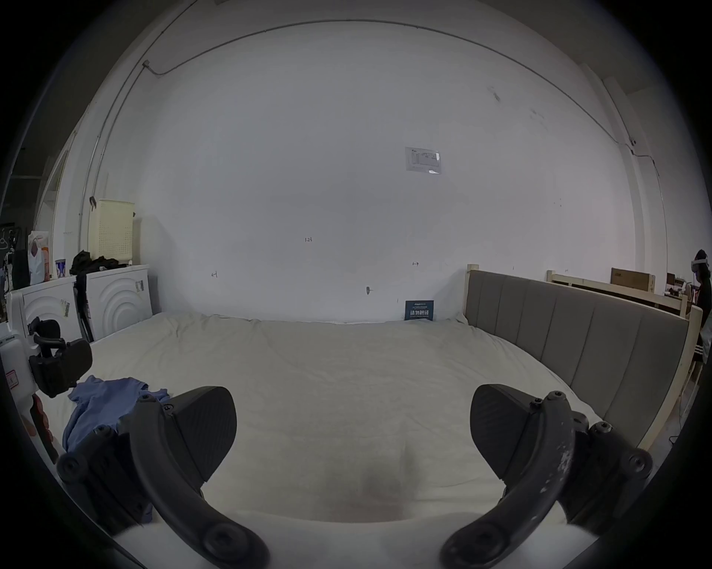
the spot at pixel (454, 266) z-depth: 1.193 metres
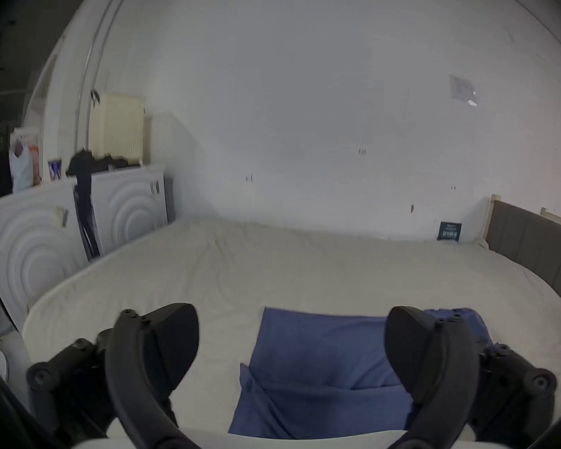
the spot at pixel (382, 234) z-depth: 1.081 metres
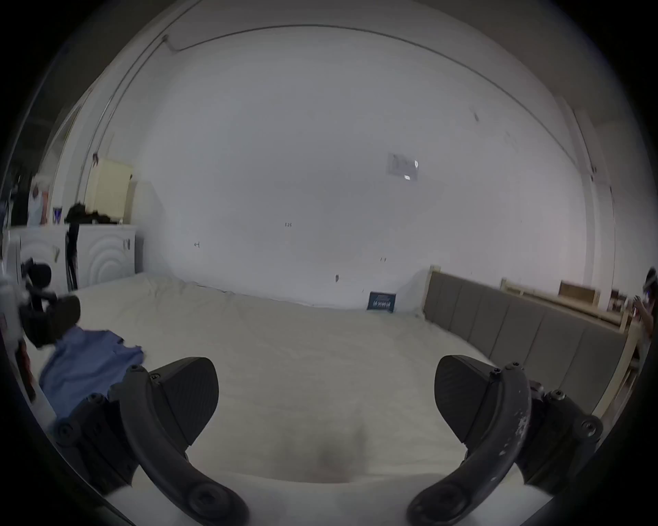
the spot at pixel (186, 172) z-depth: 1.087 metres
